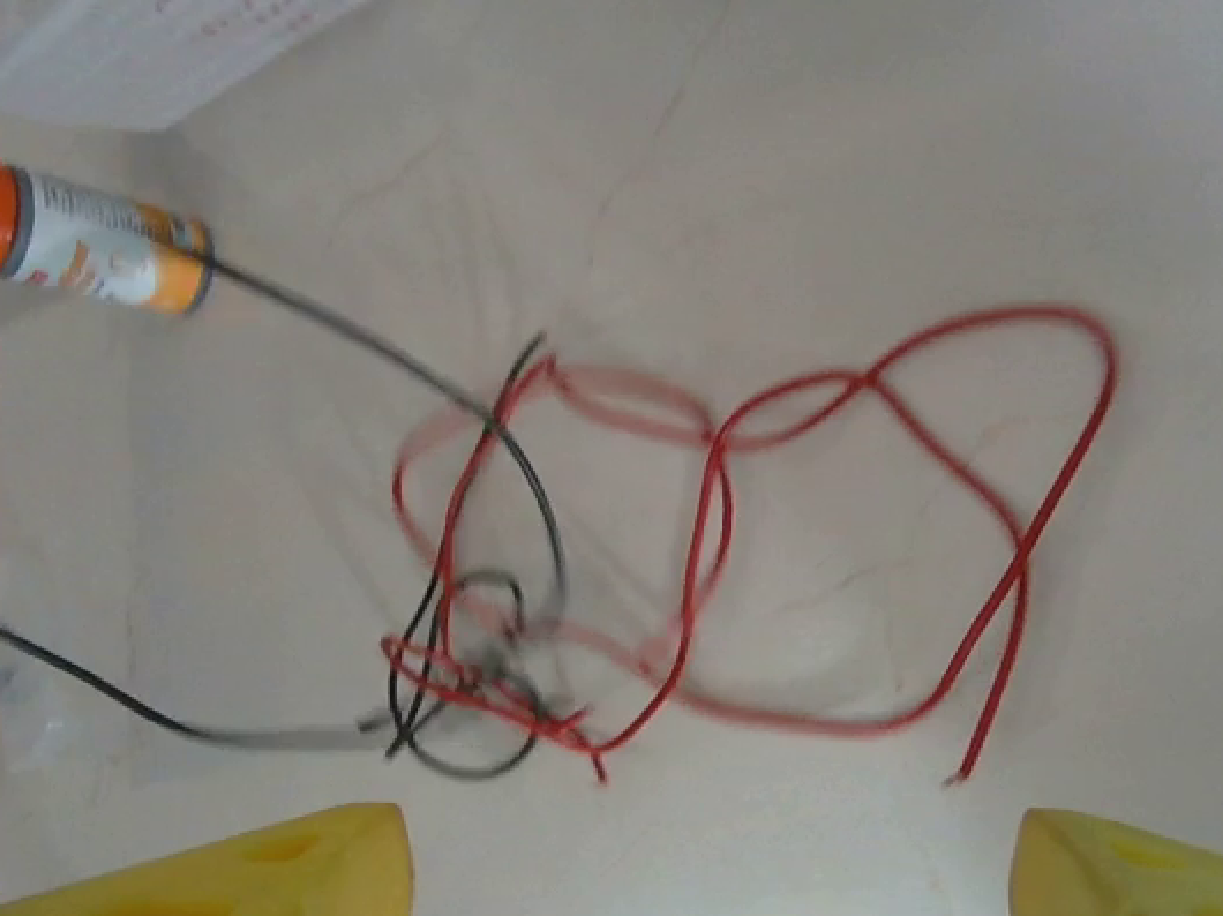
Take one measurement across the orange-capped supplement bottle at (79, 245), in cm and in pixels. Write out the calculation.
True size ≈ 4.9 cm
Edge pixels: (68, 287), (96, 189)
Size in the image = √((96 − 68)² + (287 − 189)²) = 102 px
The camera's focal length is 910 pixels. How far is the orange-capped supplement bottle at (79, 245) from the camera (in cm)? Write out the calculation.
Depth = focal length × true size / size in the image = 910 × 4.9 / 102 = 43.7 cm
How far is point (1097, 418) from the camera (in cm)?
23.7
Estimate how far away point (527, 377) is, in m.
0.35
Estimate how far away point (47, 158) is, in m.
0.60
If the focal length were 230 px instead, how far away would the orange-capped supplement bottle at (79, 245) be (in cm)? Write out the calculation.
Depth = focal length × true size / size in the image = 230 × 4.9 / 102 = 11.0 cm
